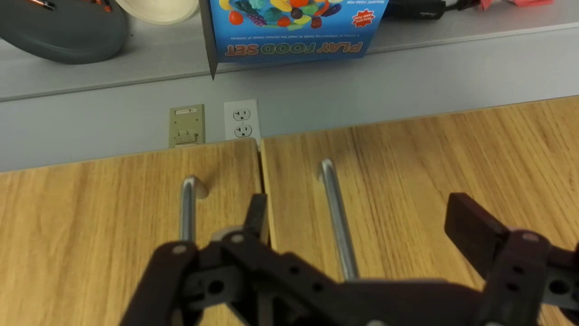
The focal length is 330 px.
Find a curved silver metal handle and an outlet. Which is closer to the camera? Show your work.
Curved silver metal handle: pixel (328, 177), depth ≈ 18.1 cm
Outlet: pixel (242, 119), depth ≈ 65.3 cm
Compare the depths: 18.1 < 65.3
Closer to the camera: curved silver metal handle
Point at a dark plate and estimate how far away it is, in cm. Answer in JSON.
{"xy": [75, 34], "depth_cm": 68.0}
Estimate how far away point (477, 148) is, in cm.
21.9
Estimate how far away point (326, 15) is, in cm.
52.8
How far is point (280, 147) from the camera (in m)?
0.225
